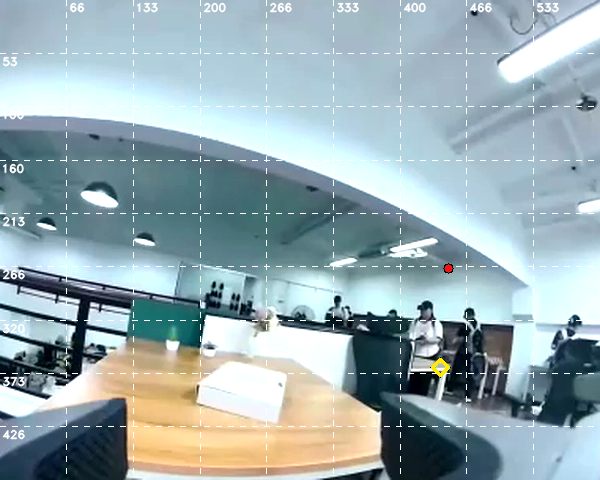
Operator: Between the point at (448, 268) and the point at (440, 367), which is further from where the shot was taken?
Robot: the point at (448, 268)
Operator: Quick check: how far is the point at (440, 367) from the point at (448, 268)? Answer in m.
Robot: approx. 3.62 metres
